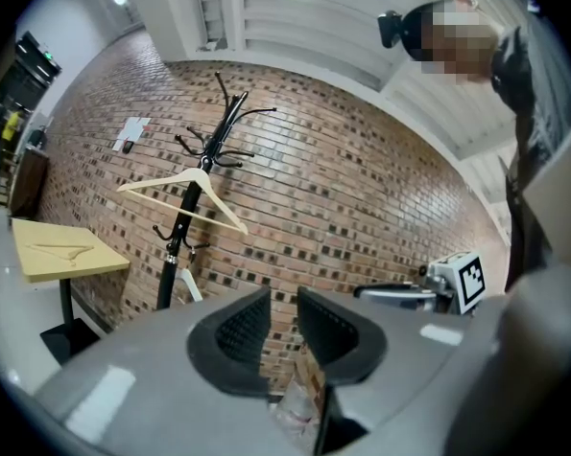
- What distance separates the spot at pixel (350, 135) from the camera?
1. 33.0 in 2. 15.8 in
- 1
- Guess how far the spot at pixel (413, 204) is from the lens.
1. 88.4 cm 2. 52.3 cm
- 1
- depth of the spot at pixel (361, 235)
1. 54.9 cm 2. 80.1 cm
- 2
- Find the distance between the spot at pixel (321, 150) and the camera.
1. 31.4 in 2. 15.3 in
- 1
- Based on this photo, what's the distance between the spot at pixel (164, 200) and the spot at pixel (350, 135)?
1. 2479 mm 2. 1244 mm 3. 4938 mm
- 2
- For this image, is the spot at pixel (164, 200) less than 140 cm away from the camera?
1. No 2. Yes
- 2
